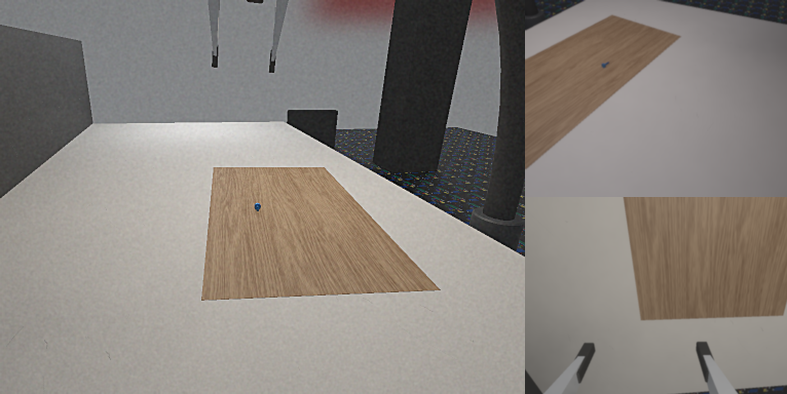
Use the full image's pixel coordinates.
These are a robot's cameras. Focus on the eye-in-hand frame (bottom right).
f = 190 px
Subtracting the depth of point 715,387 from that of point 778,280 gives 12 inches.
The camera's distance to point 775,347 comes out to 19 inches.
The camera's distance to point 552,356 comes out to 22 inches.
In the comparison between point 590,329 and point 542,247, the closer to the camera is point 542,247.
